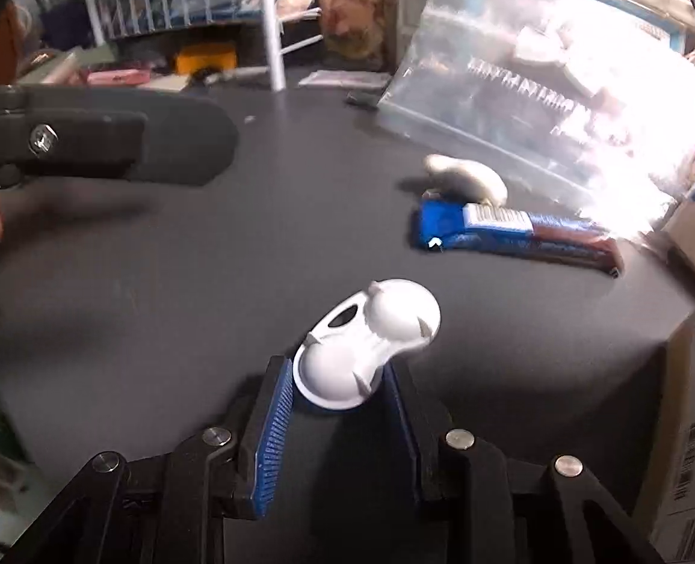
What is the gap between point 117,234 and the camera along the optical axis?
19.1 centimetres

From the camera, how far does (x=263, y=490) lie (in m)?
0.071

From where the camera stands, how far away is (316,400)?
12.0cm

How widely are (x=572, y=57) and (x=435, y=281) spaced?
0.634ft

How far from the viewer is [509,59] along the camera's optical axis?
0.670ft

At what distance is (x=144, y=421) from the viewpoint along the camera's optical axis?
0.121 m

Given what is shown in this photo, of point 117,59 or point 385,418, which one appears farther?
point 117,59

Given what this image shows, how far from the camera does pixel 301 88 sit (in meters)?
0.316

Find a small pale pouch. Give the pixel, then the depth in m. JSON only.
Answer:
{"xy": [465, 175], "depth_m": 0.174}

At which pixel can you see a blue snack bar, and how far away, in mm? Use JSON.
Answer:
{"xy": [513, 232], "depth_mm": 160}

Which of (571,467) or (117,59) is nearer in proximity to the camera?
(571,467)

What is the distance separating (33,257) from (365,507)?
24.8cm

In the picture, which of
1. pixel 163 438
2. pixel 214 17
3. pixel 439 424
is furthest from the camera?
pixel 214 17

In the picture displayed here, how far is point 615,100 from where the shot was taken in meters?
0.180

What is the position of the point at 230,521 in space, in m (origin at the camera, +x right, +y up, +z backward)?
(-0.037, -0.079, -0.099)

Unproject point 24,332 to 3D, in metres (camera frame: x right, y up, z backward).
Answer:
(-0.177, -0.029, -0.145)

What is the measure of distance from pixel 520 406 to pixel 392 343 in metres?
0.055

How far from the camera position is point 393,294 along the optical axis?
0.132 metres

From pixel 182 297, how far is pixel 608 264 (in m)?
0.210
